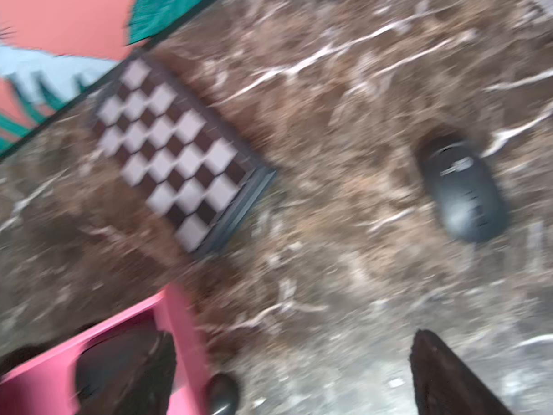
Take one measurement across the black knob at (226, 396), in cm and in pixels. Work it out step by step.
Real size ≈ 2.4 cm
Edge pixels: (206, 398), (239, 396)
Apparent size = √((239 − 206)² + (398 − 396)²) = 33 px
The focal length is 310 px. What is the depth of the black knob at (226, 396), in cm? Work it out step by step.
Distance from the camera = focal length × real size ÷ apparent size = 310 × 2.4 ÷ 33 = 22.5 cm
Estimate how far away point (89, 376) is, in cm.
24.0
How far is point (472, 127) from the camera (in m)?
0.308
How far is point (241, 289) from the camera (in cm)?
35.9
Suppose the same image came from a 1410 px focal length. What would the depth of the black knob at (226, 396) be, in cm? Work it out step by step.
Distance from the camera = focal length × real size ÷ apparent size = 1410 × 2.4 ÷ 33 = 102.5 cm
